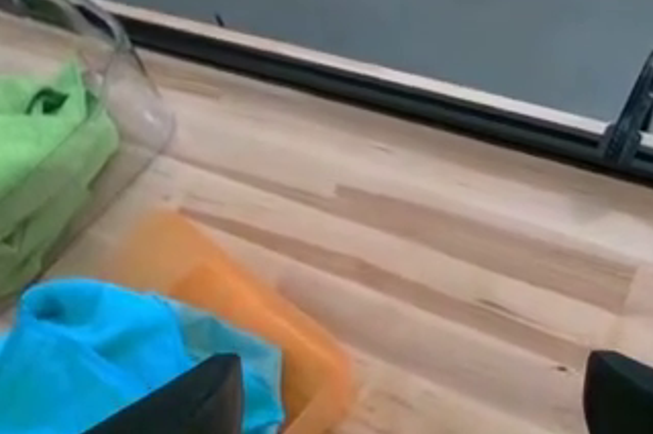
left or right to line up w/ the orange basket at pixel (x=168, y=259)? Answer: Left
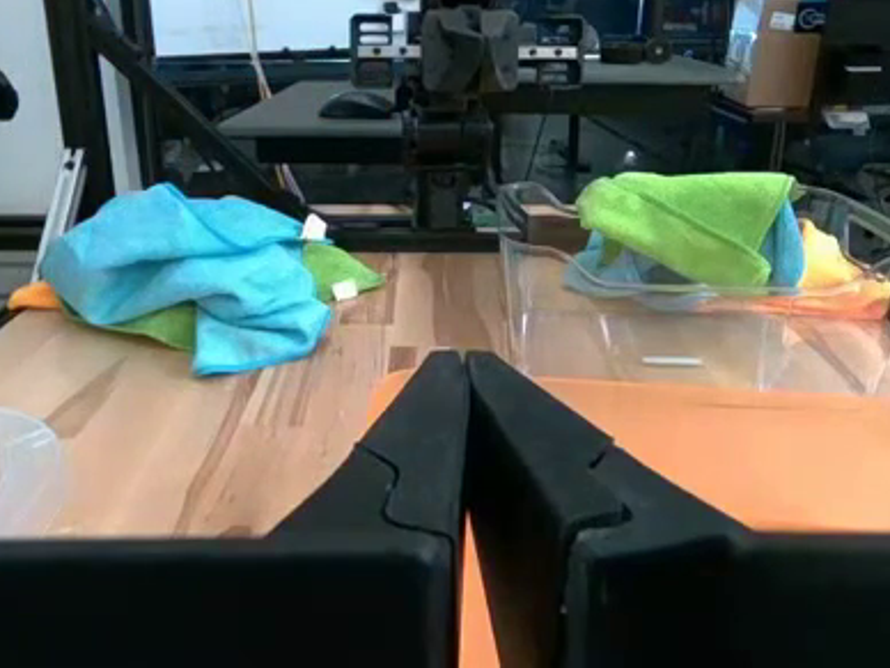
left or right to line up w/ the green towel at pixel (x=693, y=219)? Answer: Right
